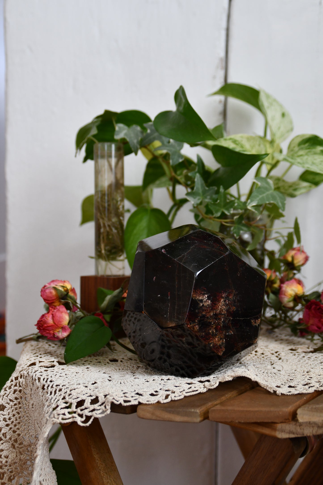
I'd like the distance from the camera to the glass test tube vase at x=109, y=208. Use millimeters. Answer: 571mm
Which is farther from the spot the photo was taken from, the pink rose bud at x=53, y=292 or the polished garnet dodecahedron at x=193, y=301? Answer: the pink rose bud
Assess if the point at x=165, y=296 is at a larger distance from the camera than the point at x=110, y=93. (Y/N) Answer: N
Tell me the distance between the camera and the point at x=158, y=47. Use millimeters. Answer: 738mm
